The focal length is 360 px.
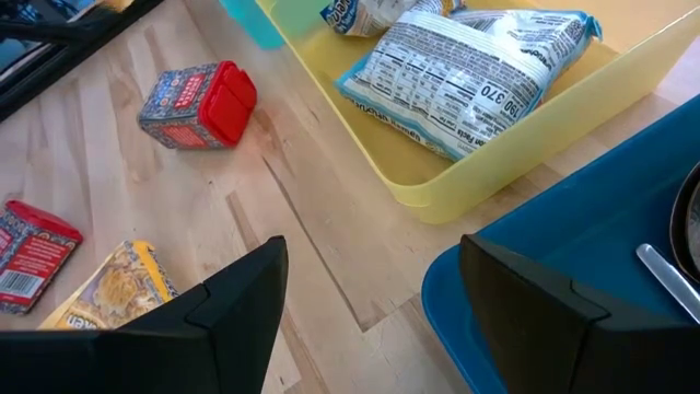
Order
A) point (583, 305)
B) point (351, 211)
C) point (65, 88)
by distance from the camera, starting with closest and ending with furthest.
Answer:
point (583, 305), point (351, 211), point (65, 88)

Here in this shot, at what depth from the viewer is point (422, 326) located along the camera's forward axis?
194 millimetres

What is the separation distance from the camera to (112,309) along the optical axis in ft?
0.74

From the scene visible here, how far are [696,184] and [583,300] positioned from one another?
0.14 metres

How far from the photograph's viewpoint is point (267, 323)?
8.5cm

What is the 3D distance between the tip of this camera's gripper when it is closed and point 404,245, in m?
0.11

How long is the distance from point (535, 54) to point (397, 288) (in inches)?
5.89

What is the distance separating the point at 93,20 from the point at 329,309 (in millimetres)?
577

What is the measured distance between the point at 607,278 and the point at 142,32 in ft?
1.96

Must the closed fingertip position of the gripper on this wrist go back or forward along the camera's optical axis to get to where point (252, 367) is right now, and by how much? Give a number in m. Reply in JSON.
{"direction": "back", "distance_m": 0.032}

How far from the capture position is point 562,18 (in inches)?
7.62

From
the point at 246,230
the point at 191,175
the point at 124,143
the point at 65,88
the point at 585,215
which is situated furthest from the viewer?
the point at 65,88

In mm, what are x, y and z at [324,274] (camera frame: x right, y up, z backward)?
(-15, -51, -229)

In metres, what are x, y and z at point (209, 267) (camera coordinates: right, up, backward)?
(-0.103, -0.054, -0.264)

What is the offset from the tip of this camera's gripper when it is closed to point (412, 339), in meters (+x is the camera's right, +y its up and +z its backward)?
(0.025, -0.060, -0.083)

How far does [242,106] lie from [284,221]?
0.395ft

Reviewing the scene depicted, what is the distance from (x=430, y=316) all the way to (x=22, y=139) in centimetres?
59.5

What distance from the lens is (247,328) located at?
0.07m

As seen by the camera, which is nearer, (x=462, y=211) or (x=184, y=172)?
(x=462, y=211)

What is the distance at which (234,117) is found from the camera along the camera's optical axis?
30.5 centimetres

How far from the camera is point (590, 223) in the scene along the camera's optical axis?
17.8 cm

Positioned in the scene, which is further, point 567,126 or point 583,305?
point 567,126

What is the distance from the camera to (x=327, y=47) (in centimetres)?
33.1

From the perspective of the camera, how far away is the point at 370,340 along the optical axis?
200 mm

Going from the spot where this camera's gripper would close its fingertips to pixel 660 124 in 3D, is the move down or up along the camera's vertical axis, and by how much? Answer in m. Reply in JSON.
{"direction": "up", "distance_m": 0.045}

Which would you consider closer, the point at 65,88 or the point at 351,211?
the point at 351,211

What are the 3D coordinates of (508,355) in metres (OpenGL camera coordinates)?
(0.040, -0.040, -0.088)
